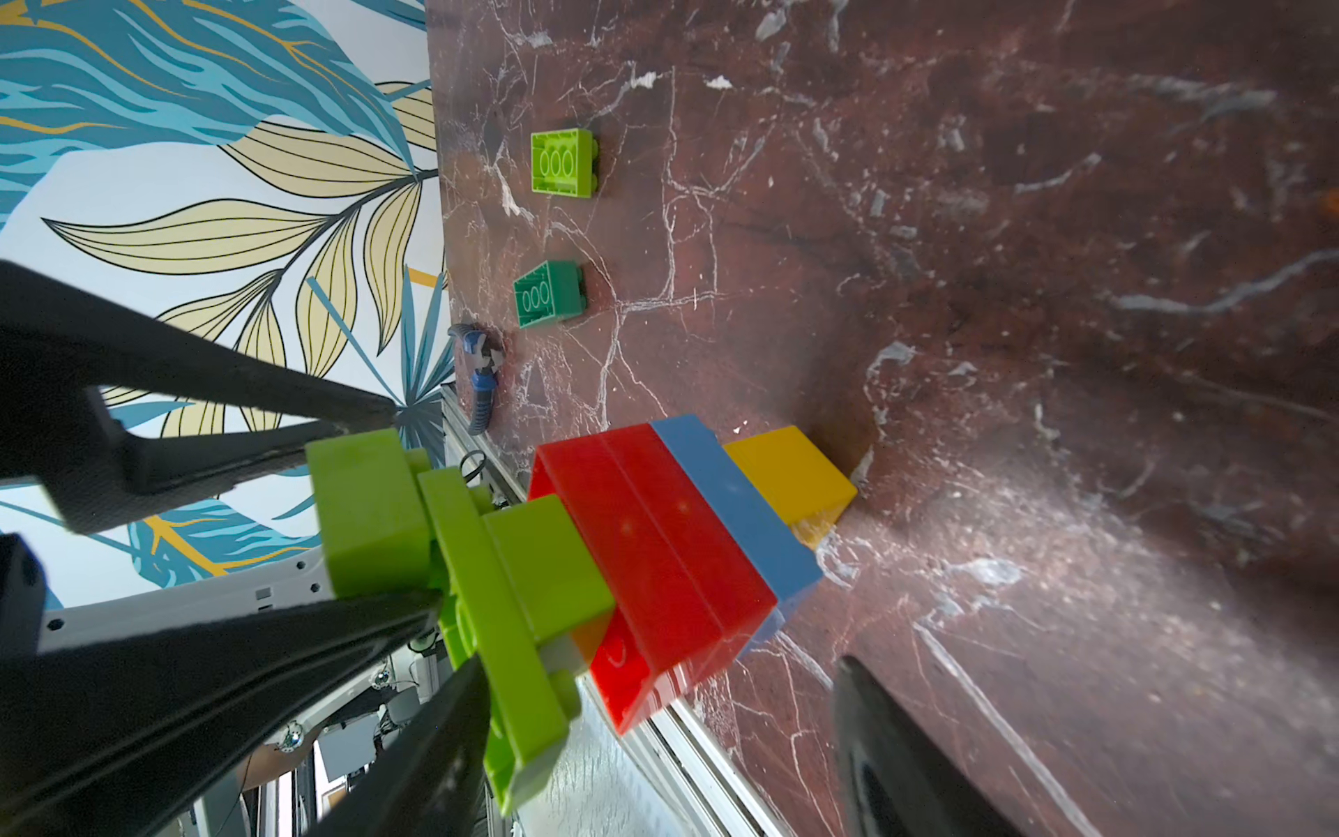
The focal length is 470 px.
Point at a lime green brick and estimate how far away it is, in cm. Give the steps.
Pixel: (369, 510)
Edge pixels: (357, 434), (385, 591)
Size in pixels = √((385 - 357)² + (591 - 434)²) = 159 px
True size ≈ 3.6 cm
Depth = focal length × true size / size in pixels = 470 × 3.6 / 159 = 10.6 cm
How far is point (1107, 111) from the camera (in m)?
0.101
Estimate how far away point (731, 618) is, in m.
0.110
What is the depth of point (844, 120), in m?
0.148
